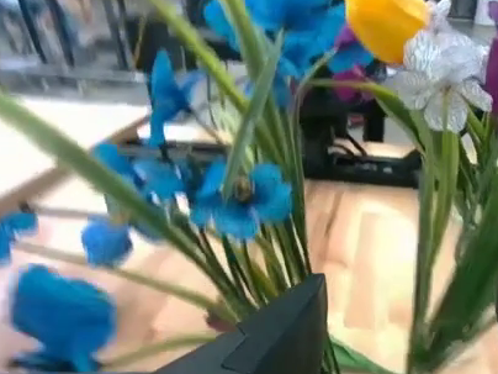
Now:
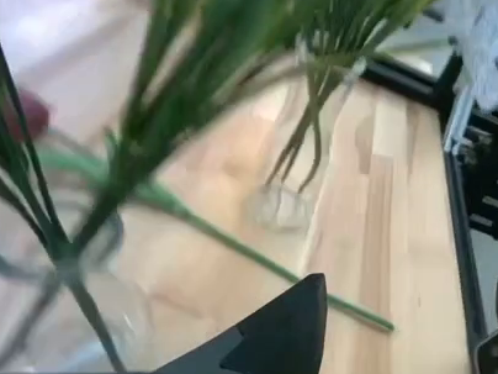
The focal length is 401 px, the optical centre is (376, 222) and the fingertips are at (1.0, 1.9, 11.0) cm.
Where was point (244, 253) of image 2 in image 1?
out of view
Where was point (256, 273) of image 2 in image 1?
out of view
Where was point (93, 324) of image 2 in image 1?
out of view
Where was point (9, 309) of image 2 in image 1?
out of view
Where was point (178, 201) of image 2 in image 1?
[370, 361]
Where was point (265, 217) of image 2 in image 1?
[449, 363]
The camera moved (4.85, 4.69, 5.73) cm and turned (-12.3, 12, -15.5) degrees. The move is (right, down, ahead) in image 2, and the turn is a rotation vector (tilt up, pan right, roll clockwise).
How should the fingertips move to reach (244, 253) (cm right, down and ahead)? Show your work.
Match in image 1: out of view, so can't triangulate
Depth ≈ 29.7 cm
Right of the camera = (x − centre x) × depth ÷ focal length = (244 − 376) × 29.7 ÷ 401 = -9.8 cm
Down from the camera = (y − centre y) × depth ÷ focal length = (253 − 222) × 29.7 ÷ 401 = 2.3 cm
Offset = (right, down, depth) − fingertips = (-9.8, 2.3, 29.7) − (1.0, 1.9, 11.0) = (-10.8, 0.4, 18.7) cm
Would the fingertips close on that exact spot? no
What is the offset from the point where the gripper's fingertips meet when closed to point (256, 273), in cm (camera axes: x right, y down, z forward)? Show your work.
Match in image 1: out of view, so can't triangulate
Depth ≈ 29.0 cm
Right of the camera = (x − centre x) × depth ÷ focal length = (256 − 376) × 29.0 ÷ 401 = -8.7 cm
Down from the camera = (y − centre y) × depth ÷ focal length = (273 − 222) × 29.0 ÷ 401 = 3.7 cm
Offset = (right, down, depth) − fingertips = (-8.7, 3.7, 29.0) − (1.0, 1.9, 11.0) = (-9.7, 1.8, 18.0) cm
Would the fingertips close on that exact spot? no
